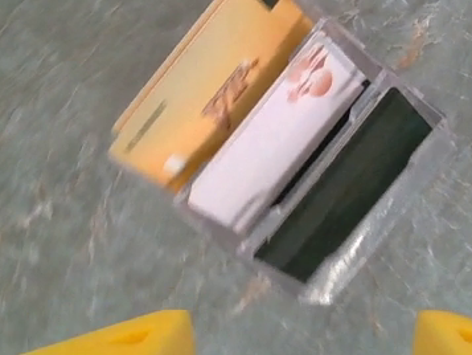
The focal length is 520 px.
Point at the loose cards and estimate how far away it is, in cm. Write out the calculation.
Location: (276, 127)
Endpoints: (211, 217), (344, 55)
Apparent size = √((344 − 211)² + (217 − 55)²) = 210 px
Actual size ≈ 8.9 cm
Distance = focal length × actual size / apparent size = 520 × 8.9 / 210 = 22.0 cm
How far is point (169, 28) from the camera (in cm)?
27.8
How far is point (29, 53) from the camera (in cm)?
28.4
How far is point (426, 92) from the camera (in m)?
0.265
